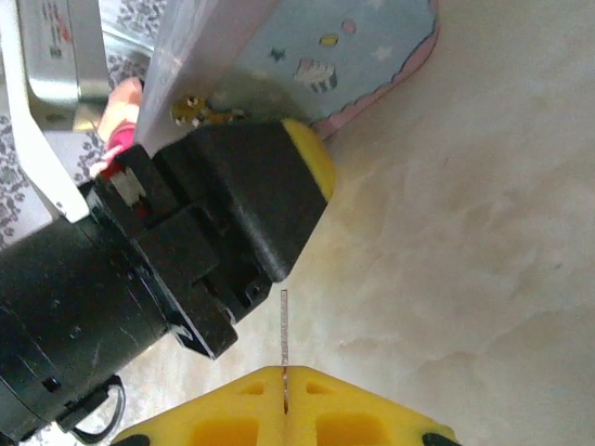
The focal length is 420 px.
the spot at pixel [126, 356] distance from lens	13.5 cm.
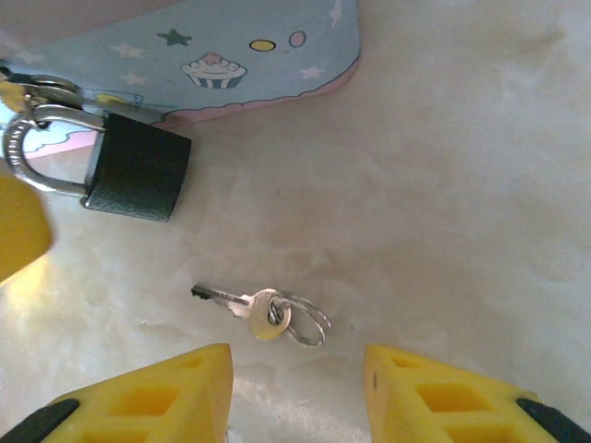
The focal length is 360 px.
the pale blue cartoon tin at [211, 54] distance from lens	8.8 cm.
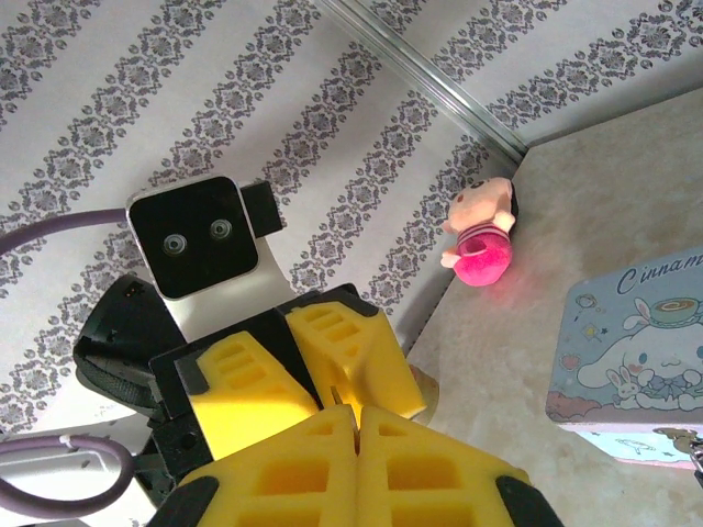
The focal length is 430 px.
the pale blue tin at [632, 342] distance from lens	29.5 cm.
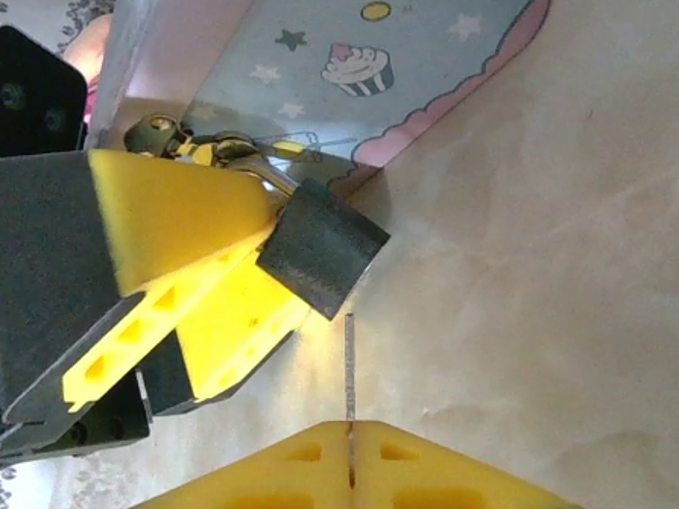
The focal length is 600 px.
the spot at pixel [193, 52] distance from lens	13.2 cm.
